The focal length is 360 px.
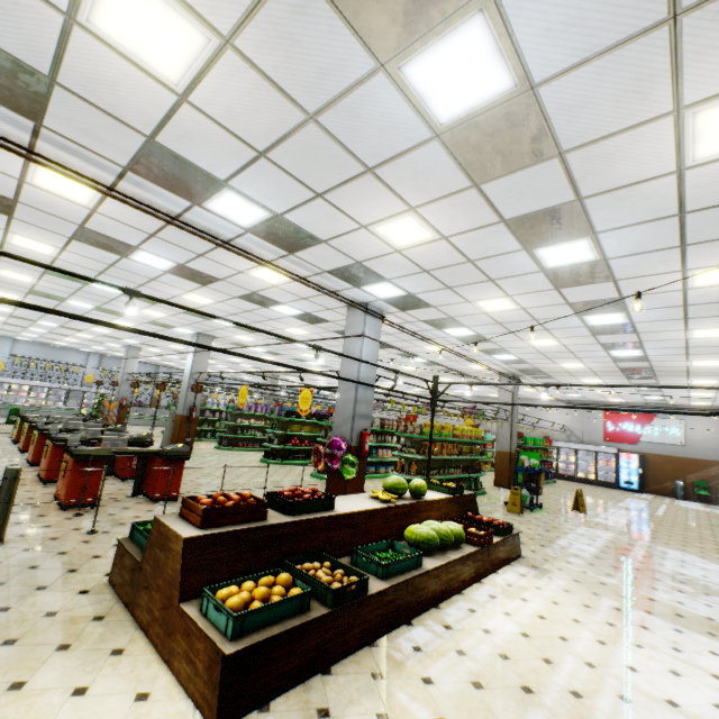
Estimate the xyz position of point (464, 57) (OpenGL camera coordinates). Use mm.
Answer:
(819, 2352, -2803)

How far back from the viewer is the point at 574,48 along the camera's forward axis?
8.69 ft

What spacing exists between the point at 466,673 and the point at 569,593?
298 cm

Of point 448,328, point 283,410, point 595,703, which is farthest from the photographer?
point 283,410

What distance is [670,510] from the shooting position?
48.2 ft

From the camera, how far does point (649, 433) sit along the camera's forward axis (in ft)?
67.2

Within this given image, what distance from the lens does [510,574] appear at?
19.0 feet

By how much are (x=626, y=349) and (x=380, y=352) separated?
26.7 ft

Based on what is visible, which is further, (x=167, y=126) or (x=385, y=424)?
(x=385, y=424)

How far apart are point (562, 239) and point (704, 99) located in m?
2.27

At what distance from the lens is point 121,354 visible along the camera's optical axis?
88.7 feet

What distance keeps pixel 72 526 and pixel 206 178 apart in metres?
5.68

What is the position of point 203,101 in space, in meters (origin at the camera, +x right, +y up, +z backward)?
(-1.51, 2.50, -3.49)

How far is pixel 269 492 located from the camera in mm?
4508

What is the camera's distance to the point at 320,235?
5.81 m

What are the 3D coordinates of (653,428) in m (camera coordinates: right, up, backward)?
(16.68, -3.92, -20.41)

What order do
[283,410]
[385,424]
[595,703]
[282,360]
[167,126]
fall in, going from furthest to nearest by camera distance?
1. [282,360]
2. [283,410]
3. [385,424]
4. [167,126]
5. [595,703]

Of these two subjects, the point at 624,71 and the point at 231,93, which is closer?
the point at 624,71

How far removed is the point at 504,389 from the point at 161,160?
14.4 meters

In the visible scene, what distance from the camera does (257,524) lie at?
3.77m

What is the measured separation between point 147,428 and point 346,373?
21417mm

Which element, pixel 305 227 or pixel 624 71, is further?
pixel 305 227

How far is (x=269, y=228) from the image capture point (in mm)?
5785
